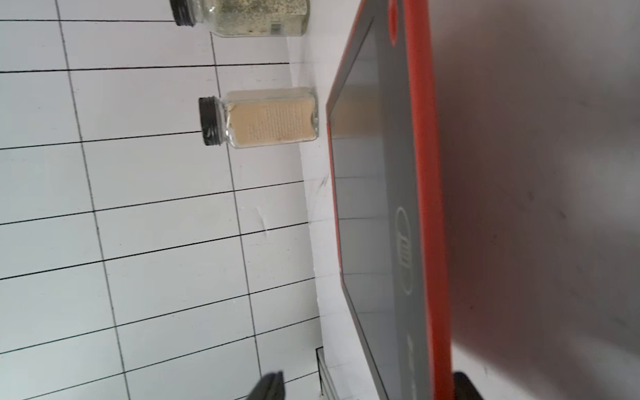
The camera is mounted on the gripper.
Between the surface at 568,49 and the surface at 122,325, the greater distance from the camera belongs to the surface at 122,325.
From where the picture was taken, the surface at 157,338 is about 51.5 centimeters away.
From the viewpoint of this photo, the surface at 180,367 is 52.5 centimeters away.
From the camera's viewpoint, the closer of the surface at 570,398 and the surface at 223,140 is the surface at 570,398.
